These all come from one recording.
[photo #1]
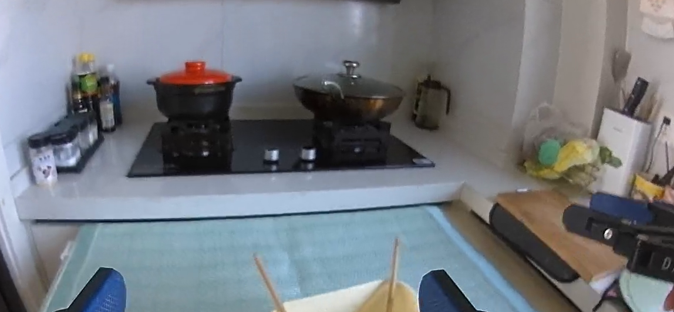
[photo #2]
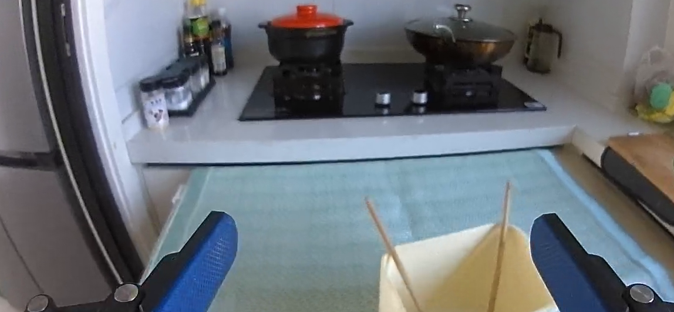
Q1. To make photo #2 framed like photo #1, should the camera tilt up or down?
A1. Up.

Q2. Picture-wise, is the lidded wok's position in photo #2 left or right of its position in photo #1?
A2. Right.

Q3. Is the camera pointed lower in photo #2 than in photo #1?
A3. Yes.

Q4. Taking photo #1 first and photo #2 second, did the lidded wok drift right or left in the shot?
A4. Right.

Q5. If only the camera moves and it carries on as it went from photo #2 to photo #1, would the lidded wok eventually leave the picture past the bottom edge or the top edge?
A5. The bottom edge.

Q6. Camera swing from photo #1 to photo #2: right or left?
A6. Left.

